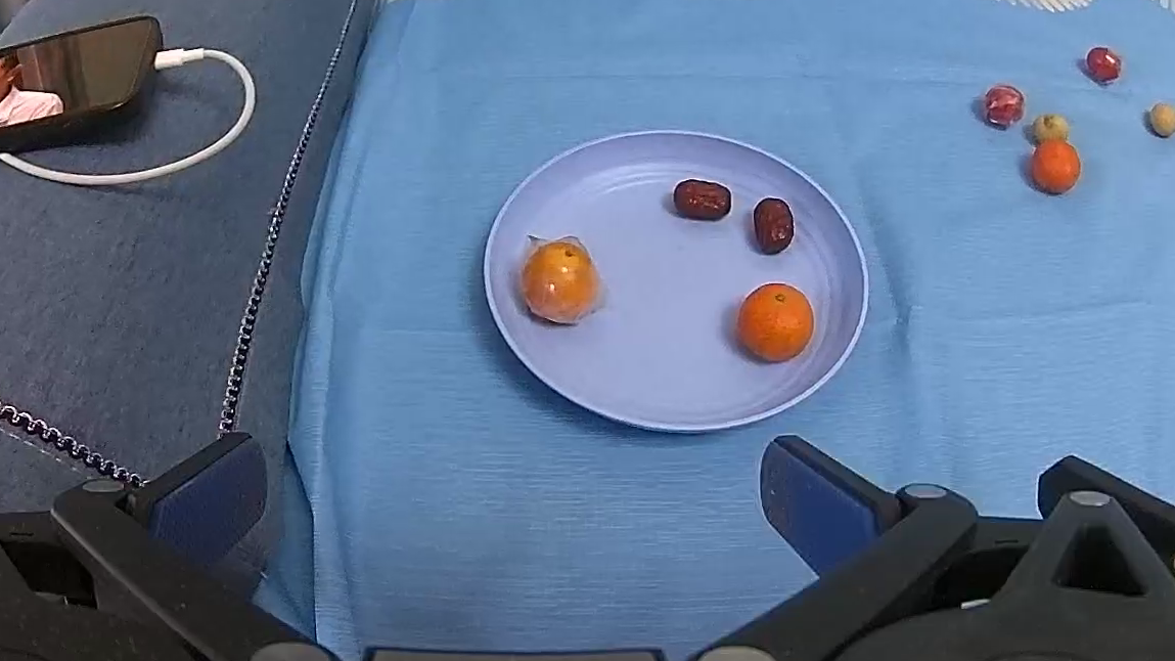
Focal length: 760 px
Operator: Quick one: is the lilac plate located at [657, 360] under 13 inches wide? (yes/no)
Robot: Yes.
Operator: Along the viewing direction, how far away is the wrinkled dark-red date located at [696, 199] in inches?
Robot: 16.8
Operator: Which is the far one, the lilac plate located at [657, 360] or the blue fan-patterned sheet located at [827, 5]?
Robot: blue fan-patterned sheet
